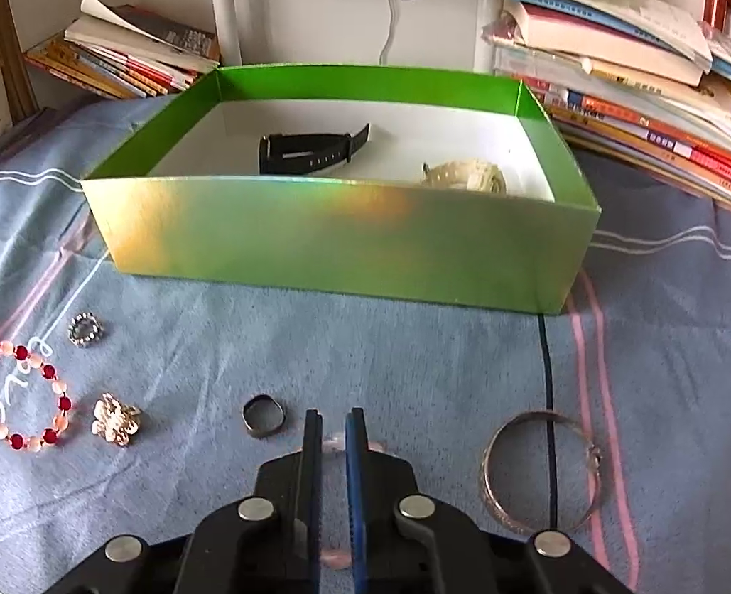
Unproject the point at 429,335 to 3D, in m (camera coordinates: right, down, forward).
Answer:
(0.033, 0.020, 0.227)

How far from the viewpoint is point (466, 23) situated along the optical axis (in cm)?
50.7

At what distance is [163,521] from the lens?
0.152 metres

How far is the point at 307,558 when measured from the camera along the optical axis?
66mm

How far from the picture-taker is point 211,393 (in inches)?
7.85

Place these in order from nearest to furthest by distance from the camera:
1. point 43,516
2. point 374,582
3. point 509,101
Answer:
point 374,582
point 43,516
point 509,101

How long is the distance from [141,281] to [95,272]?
0.043m

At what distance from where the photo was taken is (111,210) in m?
0.216

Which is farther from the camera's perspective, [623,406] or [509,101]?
[509,101]

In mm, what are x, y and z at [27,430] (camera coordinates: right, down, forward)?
(-180, 71, 174)

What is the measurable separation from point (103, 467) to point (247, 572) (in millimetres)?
151

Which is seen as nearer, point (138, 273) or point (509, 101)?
point (138, 273)

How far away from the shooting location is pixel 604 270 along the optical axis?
258 millimetres

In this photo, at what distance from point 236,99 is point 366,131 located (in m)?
0.124

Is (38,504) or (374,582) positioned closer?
(374,582)

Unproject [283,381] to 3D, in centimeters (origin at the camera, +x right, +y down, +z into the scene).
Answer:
(-4.0, 4.1, 20.6)

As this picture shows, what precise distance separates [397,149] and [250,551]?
1.155 ft

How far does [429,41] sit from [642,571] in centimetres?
62.7

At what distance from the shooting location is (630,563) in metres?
0.135

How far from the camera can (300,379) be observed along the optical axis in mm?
207

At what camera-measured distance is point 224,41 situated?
20.12 inches

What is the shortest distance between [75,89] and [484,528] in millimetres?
773

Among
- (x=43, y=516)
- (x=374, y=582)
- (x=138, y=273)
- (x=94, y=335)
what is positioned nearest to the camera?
(x=374, y=582)
